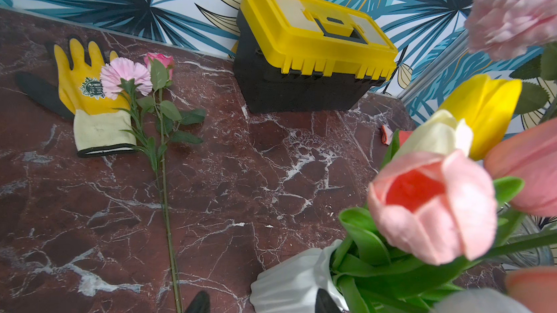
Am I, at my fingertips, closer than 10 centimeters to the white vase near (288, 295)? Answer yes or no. No
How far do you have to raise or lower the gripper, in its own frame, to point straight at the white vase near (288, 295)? Down by 12.9 centimeters
